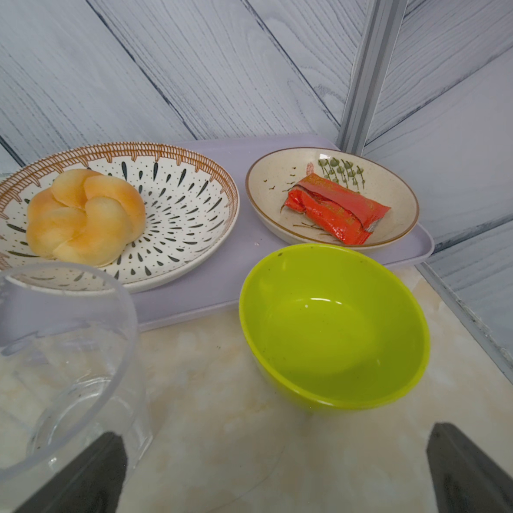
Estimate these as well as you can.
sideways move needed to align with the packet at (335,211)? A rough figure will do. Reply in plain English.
For the packet at (335,211): 68 mm right.
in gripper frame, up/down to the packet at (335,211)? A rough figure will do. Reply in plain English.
Just 8 mm up.
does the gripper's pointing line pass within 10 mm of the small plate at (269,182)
Nope
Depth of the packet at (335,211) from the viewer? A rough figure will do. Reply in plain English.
Its depth is about 284 mm.
